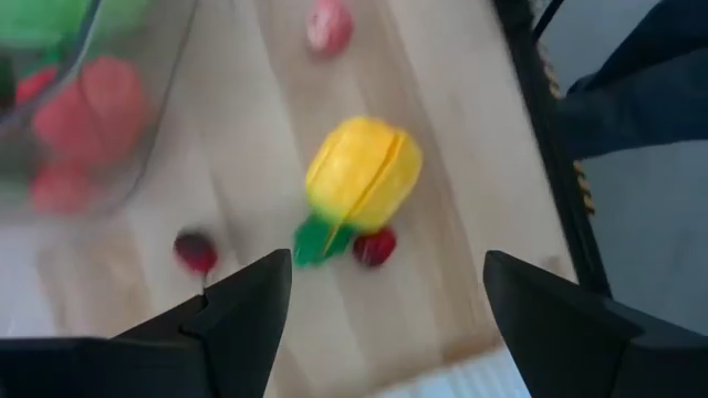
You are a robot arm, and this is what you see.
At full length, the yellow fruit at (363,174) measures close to 3in.
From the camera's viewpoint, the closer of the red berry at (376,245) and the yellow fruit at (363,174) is the yellow fruit.
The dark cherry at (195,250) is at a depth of 7in.
